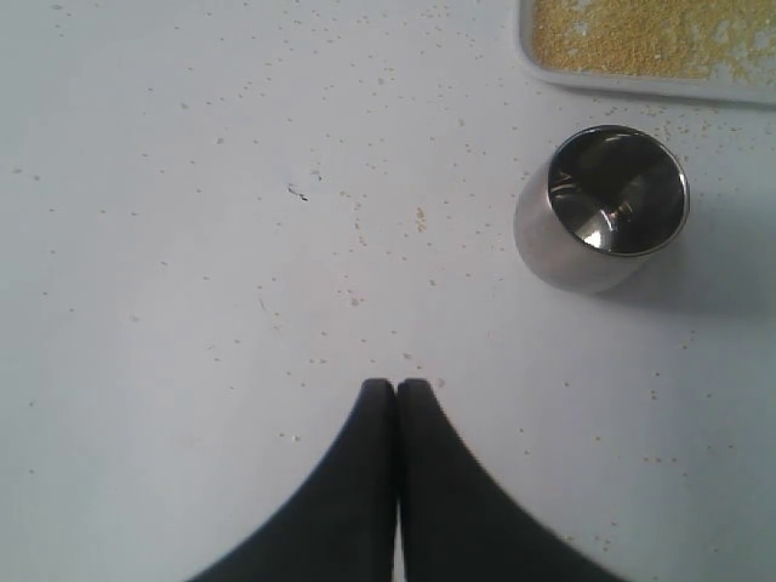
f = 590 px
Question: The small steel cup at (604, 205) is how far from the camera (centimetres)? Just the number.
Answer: 33.6

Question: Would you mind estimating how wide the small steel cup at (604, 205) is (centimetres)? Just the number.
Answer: 8.7

